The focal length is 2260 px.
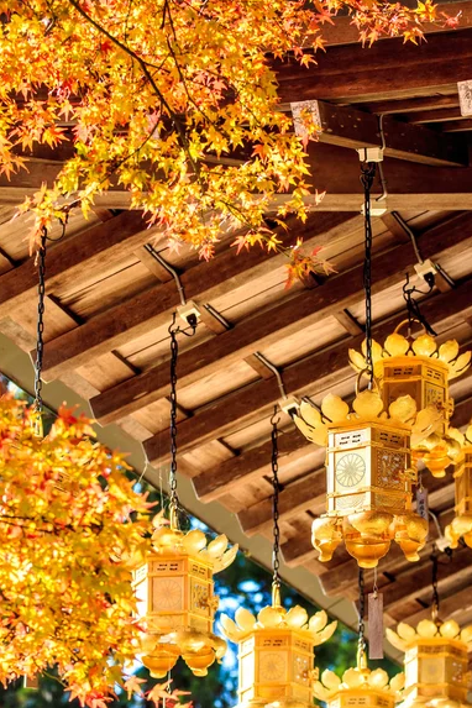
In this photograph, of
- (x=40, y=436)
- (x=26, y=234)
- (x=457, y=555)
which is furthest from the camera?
(x=457, y=555)

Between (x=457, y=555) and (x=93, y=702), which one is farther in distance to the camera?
(x=457, y=555)

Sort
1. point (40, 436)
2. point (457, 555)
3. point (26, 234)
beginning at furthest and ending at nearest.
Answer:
point (457, 555) > point (26, 234) > point (40, 436)

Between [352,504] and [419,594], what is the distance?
19.9ft

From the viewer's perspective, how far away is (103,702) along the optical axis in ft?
18.7

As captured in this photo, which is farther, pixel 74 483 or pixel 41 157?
pixel 41 157

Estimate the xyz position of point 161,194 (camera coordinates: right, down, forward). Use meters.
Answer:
(-0.19, -0.41, 5.82)

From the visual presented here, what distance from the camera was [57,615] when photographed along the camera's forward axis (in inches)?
181

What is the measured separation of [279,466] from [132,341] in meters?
1.66

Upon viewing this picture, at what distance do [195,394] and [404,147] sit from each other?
316cm

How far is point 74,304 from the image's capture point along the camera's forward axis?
366 inches

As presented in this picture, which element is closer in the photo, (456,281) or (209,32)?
(209,32)

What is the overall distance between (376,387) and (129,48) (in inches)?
105

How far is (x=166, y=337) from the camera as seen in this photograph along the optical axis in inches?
379

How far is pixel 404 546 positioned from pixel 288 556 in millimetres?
4755

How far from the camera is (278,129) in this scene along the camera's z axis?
6872 mm

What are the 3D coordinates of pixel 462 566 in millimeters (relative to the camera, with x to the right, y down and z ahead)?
(1276, 1196, 12721)

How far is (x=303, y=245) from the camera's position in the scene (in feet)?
28.2

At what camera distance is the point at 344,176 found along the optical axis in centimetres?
744

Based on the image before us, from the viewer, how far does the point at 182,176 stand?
580cm

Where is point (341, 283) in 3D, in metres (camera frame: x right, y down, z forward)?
(0.43, -0.28, 9.13)

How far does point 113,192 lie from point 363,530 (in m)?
1.36

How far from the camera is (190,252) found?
8.91 metres
